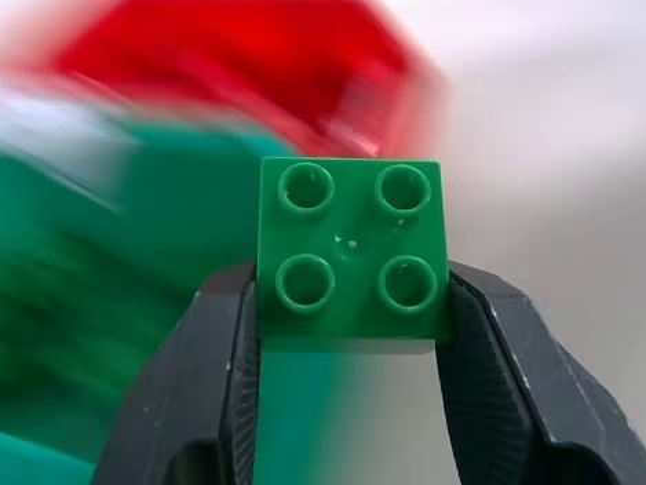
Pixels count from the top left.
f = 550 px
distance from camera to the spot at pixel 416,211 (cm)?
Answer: 8.9 centimetres
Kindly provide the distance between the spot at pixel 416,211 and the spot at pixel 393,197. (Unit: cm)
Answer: 0.6 centimetres
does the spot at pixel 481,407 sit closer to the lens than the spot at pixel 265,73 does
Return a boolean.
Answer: true
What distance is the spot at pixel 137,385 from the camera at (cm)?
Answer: 6.2 centimetres
